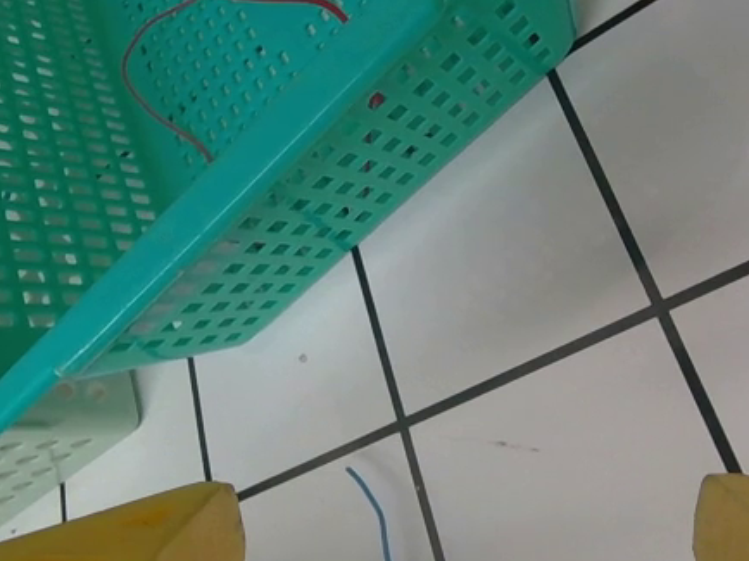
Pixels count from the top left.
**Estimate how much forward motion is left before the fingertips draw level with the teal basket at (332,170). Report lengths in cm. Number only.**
12.7

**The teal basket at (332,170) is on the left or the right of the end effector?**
left

